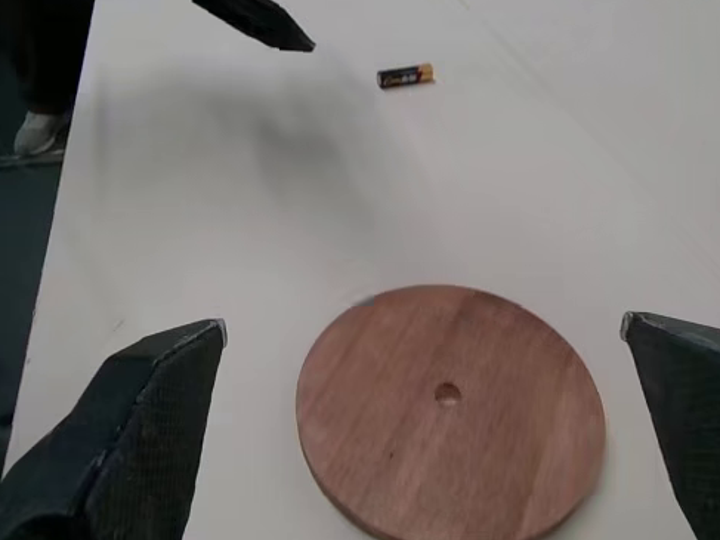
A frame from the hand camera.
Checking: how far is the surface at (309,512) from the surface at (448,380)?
8.5 cm.

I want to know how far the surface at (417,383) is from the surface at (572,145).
27.8 cm.

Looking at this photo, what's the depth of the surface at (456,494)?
23.2 cm.

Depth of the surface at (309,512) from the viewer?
24.7 cm.

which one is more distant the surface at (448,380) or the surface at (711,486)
The surface at (448,380).

